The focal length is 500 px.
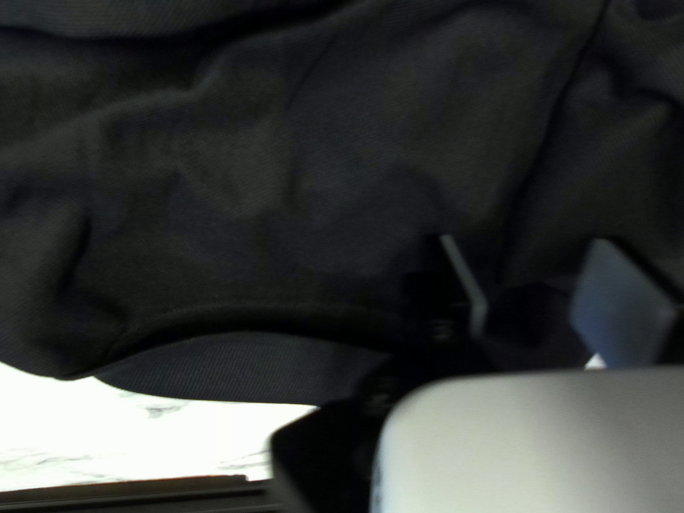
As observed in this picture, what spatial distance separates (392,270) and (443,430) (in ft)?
0.378

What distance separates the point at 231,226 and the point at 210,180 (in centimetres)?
1.6

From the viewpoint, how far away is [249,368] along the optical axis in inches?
6.96

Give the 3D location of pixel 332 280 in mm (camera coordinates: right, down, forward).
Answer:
(-3, 9, 181)

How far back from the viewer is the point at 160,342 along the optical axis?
0.158 m

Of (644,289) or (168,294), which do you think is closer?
(644,289)

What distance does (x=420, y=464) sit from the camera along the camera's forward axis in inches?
2.61

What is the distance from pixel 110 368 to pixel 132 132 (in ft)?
0.224

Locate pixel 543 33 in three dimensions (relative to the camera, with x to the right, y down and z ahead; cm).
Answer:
(5.4, -6.0, 13.9)

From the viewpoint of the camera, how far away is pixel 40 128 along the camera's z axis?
11.3 cm

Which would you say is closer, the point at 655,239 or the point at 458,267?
the point at 458,267

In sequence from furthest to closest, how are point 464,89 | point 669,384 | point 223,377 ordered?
point 223,377 > point 464,89 > point 669,384

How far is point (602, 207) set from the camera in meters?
0.165

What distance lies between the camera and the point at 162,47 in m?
0.116

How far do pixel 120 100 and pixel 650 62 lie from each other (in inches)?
5.62

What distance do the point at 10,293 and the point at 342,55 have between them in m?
0.104

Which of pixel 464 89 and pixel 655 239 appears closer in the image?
pixel 464 89

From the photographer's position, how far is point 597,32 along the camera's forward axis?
0.143 metres

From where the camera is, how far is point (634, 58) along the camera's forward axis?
146 mm

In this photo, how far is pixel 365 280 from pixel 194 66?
0.314 feet

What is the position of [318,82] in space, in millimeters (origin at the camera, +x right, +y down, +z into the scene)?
(-6, -46, 133)

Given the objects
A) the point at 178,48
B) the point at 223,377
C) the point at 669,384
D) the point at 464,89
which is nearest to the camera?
the point at 669,384

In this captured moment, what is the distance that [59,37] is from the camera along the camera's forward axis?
111mm
